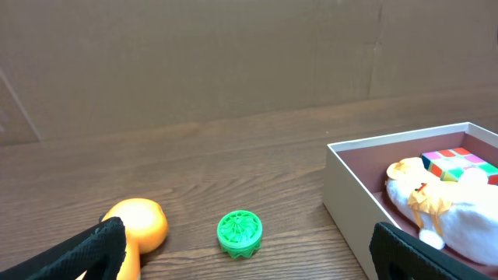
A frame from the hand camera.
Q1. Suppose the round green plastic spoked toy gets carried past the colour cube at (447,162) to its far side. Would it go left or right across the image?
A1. right

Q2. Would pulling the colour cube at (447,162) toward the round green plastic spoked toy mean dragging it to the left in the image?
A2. yes

